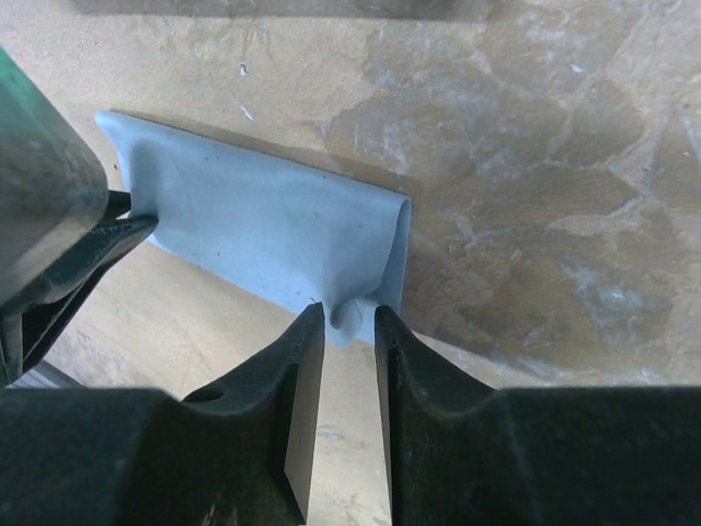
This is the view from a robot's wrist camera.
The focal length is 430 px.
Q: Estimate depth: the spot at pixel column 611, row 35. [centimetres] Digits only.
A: 8.5
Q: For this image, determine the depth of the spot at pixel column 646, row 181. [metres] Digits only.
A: 0.094
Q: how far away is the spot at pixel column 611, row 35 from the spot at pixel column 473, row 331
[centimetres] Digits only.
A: 8.6
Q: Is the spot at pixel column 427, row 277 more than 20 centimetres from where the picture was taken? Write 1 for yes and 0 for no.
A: 0
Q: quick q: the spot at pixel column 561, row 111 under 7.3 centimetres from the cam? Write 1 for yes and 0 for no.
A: 0
